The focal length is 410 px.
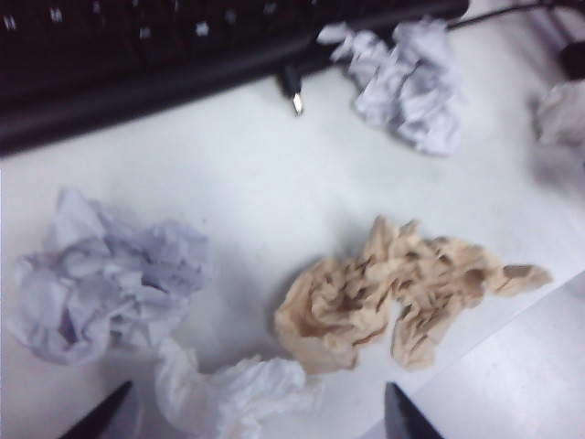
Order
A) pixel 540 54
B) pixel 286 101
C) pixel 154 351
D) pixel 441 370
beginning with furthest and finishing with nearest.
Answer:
1. pixel 540 54
2. pixel 286 101
3. pixel 441 370
4. pixel 154 351

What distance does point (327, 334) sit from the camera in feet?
0.561

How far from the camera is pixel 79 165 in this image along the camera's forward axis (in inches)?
7.66

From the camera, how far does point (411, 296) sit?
8.11 inches

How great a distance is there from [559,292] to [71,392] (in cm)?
25.8

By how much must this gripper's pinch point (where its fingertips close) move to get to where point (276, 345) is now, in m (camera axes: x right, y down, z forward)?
(-0.002, 0.019, 0.095)

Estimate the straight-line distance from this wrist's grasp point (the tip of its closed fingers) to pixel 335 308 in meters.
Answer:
0.088

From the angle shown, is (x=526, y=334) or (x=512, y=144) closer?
(x=526, y=334)

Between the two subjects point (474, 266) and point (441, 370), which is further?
point (441, 370)

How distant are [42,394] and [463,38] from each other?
1.086ft

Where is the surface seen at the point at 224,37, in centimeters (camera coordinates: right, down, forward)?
(-4.0, -9.7, 22.1)

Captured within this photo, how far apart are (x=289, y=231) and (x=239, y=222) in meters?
0.026

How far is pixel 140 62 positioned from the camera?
0.660 ft

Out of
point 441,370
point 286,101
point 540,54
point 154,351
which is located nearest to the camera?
point 154,351

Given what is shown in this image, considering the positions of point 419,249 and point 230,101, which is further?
point 230,101

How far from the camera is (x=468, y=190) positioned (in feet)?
0.836

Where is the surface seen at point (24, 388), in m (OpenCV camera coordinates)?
(-0.105, 0.064, 0.158)

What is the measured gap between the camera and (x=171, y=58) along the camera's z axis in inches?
8.17

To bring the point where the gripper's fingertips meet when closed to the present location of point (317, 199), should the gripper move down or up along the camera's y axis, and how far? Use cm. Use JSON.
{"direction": "up", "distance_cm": 4.9}

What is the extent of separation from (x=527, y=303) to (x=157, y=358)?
0.654 ft

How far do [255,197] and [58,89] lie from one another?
10.0 cm

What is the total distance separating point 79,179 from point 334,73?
15.8cm

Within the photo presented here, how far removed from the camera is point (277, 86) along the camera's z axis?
243 mm

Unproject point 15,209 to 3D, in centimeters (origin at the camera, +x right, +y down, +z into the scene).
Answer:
(-12.3, -0.5, 18.0)

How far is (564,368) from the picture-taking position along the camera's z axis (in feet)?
0.768

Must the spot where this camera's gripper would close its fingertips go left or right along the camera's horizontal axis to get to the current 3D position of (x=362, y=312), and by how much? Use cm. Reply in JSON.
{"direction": "right", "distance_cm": 3.5}

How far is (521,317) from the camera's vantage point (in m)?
0.233
